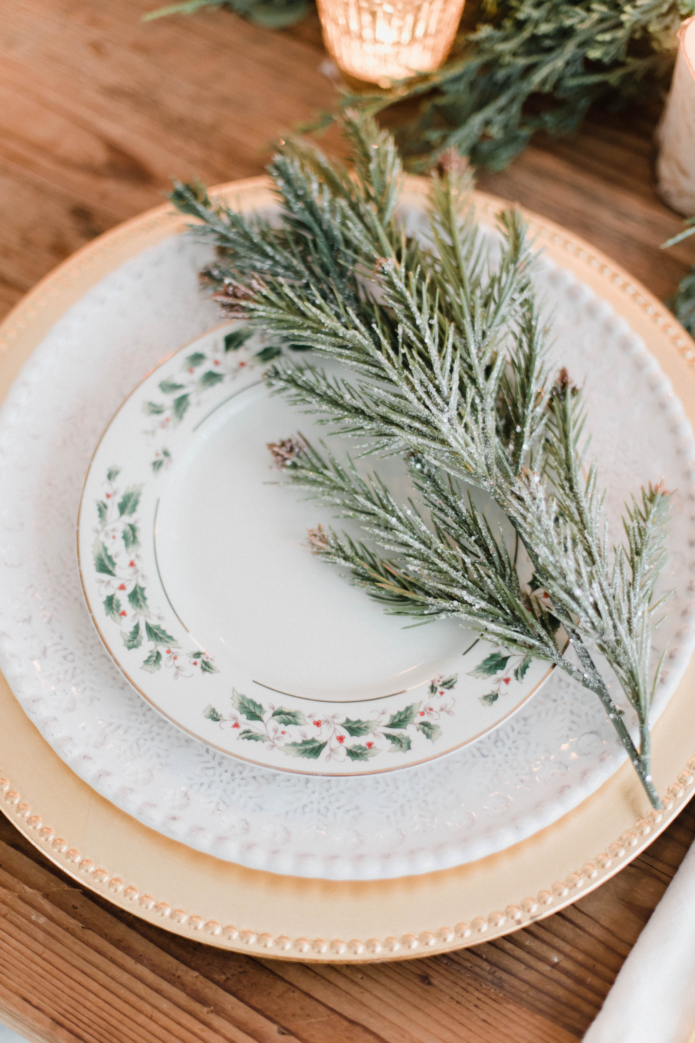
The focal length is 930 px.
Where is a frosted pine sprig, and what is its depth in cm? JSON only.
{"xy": [443, 415], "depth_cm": 33.6}
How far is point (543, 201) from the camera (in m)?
0.483
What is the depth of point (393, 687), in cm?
36.0
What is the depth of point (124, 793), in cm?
34.8
